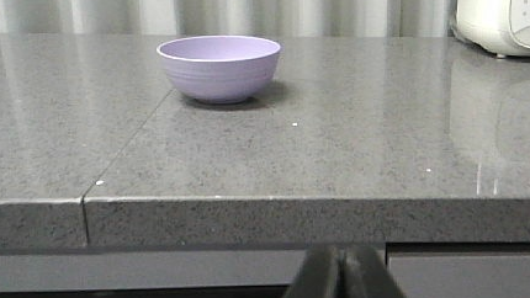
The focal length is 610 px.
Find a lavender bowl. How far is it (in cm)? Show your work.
Location: (216, 70)
Edges: (164, 69), (275, 69)
Size in the image = 275 - 164 = 111 px
Real size ~ 11.6 cm
Distance from the camera = focal length * real size / size in the image = 610 * 11.6 / 111 = 63.7 cm
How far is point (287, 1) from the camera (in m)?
1.068
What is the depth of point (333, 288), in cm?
9.8
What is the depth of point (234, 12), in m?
1.052
